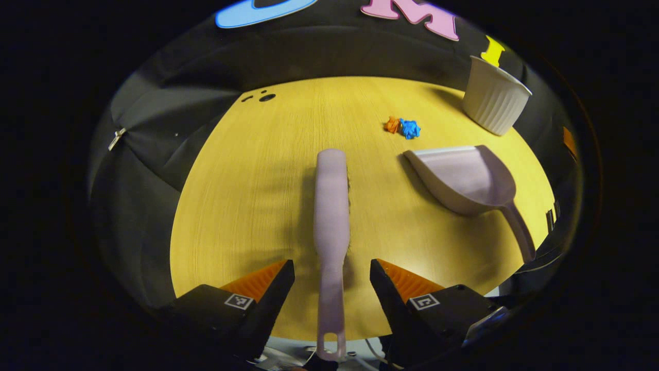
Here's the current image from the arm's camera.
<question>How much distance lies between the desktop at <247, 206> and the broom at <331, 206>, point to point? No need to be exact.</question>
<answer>145 millimetres</answer>
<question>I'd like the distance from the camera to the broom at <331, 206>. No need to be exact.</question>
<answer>151 millimetres</answer>
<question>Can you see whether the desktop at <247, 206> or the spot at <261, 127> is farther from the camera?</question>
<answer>the spot at <261, 127></answer>
